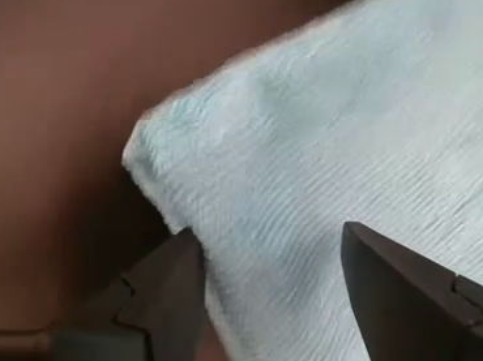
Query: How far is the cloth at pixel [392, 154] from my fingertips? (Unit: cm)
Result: 4.6cm
